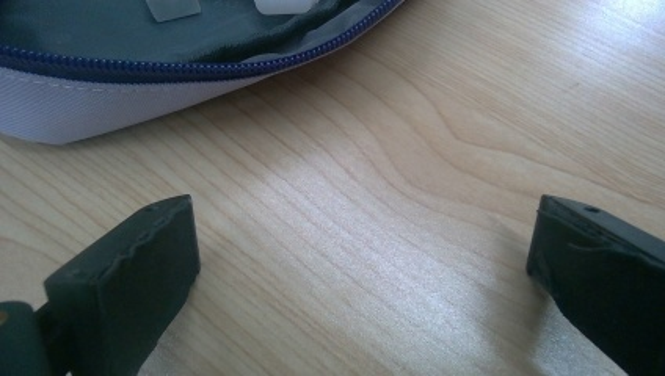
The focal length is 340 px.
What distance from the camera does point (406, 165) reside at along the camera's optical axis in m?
0.11

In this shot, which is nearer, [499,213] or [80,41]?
[499,213]

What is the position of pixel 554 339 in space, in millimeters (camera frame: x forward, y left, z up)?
(88, -58, -40)

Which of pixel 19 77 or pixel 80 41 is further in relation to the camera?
pixel 80 41

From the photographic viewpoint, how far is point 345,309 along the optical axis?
0.301 ft

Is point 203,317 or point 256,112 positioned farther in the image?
point 256,112

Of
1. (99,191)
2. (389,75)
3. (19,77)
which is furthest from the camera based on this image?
(389,75)

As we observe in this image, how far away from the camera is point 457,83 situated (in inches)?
5.01

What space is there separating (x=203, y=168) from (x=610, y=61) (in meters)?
0.16

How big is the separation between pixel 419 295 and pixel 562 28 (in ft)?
0.42

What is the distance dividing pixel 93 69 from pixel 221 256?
59 millimetres

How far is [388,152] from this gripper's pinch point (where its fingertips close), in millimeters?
21

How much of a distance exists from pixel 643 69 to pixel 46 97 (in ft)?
0.66

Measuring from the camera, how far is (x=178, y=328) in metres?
0.09

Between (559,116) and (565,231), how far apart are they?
0.07 m

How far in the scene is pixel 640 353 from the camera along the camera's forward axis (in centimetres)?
6.1

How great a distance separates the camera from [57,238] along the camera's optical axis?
100 millimetres

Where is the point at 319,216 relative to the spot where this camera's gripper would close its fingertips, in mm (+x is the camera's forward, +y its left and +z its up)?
(-9, 13, -2)

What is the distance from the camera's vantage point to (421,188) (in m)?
0.11

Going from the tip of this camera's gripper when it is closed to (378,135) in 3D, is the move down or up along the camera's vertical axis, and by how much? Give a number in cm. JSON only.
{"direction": "up", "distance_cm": 2.4}

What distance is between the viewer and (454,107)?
4.81 inches

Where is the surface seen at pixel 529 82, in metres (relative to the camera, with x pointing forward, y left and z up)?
(0.128, -0.074, 0.040)

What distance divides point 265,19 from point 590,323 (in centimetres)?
13.3

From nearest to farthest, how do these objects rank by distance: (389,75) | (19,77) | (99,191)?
(19,77) → (99,191) → (389,75)

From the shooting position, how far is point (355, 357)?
3.41 inches

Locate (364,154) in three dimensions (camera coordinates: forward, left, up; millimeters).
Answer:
(113, -11, 11)

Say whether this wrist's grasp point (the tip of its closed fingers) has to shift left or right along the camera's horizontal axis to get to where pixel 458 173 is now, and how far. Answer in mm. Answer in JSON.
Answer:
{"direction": "right", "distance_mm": 32}
